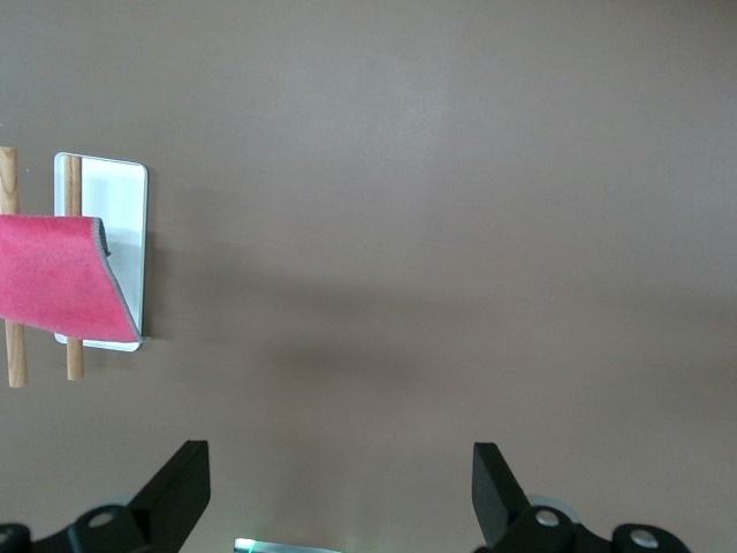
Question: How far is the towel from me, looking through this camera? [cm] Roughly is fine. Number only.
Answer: 43

